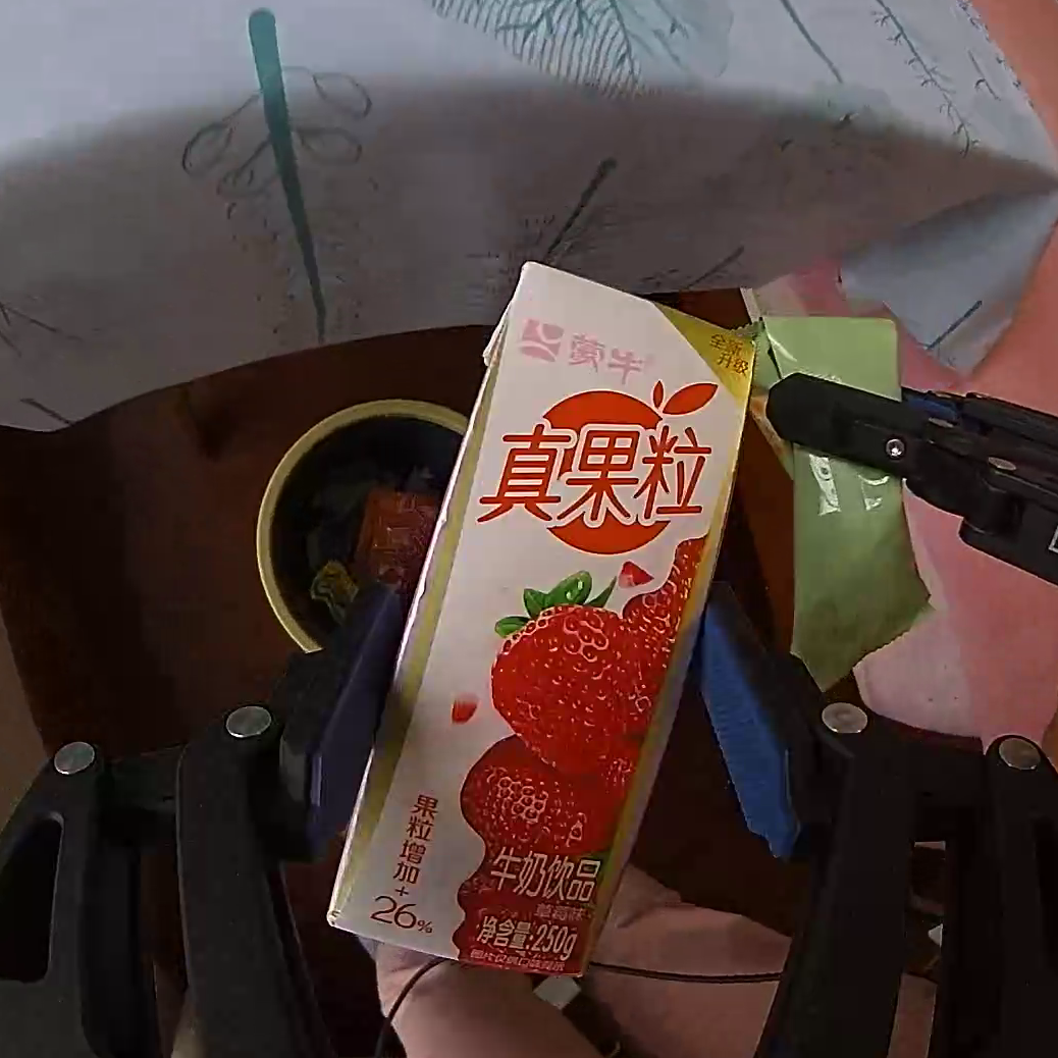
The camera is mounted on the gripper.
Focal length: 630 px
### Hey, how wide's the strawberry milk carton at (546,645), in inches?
1.9

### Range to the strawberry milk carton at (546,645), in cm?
10.0

